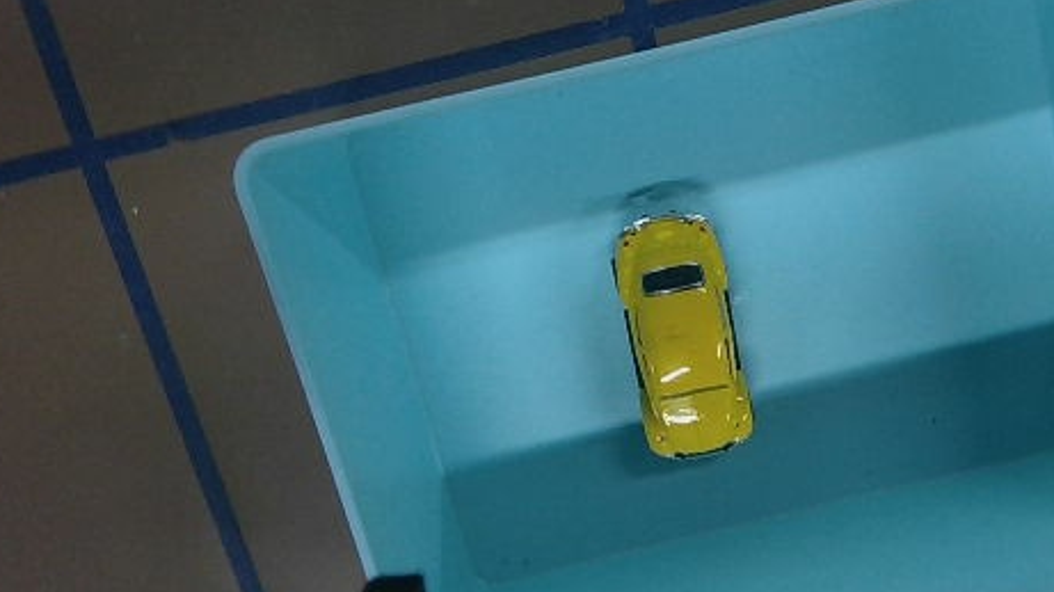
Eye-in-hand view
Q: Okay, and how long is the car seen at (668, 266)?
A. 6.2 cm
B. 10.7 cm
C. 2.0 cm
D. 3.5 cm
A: B. 10.7 cm
